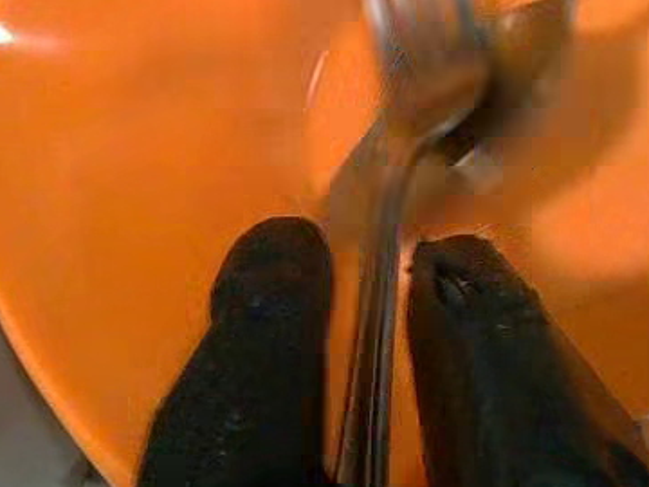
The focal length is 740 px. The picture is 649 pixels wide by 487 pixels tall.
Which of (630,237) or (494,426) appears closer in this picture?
(494,426)

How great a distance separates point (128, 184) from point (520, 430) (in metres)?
0.110

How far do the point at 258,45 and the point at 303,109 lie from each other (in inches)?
0.70

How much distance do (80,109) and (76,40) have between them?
0.049ft

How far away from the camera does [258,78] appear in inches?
6.58

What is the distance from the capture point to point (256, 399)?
0.217 ft

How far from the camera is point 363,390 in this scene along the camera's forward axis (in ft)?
0.299

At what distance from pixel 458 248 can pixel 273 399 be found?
0.035m

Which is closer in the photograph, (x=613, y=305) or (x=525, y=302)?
(x=525, y=302)

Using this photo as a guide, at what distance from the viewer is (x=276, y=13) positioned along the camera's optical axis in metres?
0.166

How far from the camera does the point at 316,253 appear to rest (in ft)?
0.291

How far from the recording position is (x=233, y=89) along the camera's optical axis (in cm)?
16.6

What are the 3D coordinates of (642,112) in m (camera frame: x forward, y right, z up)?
(0.141, 0.061, 0.025)

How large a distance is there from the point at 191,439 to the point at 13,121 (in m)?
0.106

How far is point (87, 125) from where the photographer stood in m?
0.153

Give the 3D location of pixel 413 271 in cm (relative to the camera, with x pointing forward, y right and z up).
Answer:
(8.9, 1.1, -0.3)

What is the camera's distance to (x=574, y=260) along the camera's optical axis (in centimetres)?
14.1

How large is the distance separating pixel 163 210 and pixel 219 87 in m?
0.032

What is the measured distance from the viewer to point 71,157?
150mm

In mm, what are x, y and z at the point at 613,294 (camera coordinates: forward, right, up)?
(138, 53, -9)

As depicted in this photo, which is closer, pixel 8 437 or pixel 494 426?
pixel 494 426
